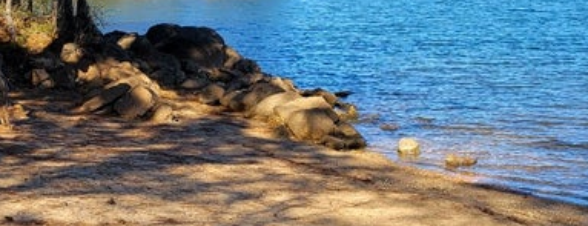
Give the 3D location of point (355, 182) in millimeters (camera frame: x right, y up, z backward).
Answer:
(660, -743, -11182)

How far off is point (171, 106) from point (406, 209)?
6567 mm

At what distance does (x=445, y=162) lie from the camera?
13.8m

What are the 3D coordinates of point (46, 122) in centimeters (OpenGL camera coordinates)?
(-309, -11, -1302)

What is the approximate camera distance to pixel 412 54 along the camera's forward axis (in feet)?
96.9

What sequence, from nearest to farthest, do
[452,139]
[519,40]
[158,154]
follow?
[158,154] < [452,139] < [519,40]

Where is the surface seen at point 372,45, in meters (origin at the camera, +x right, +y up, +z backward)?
(2.46, 2.12, -32.67)

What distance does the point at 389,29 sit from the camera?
127 feet

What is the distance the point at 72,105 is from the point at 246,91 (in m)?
3.03

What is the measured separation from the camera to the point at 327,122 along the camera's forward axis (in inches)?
565

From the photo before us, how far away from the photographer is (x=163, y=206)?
8.73 meters

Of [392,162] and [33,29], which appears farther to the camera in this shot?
[33,29]

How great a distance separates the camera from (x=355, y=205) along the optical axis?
9558mm

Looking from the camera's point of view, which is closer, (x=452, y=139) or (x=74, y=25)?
(x=452, y=139)

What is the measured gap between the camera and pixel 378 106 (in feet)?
64.5

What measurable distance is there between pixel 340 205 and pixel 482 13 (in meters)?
39.8

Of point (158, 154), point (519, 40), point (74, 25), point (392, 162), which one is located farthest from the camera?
point (519, 40)

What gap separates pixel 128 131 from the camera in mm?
13258

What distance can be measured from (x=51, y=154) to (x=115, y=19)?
31262mm

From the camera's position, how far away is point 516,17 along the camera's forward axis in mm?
44465

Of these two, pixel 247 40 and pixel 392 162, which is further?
pixel 247 40

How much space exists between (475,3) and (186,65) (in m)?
37.7

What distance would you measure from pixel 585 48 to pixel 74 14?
53.4 feet
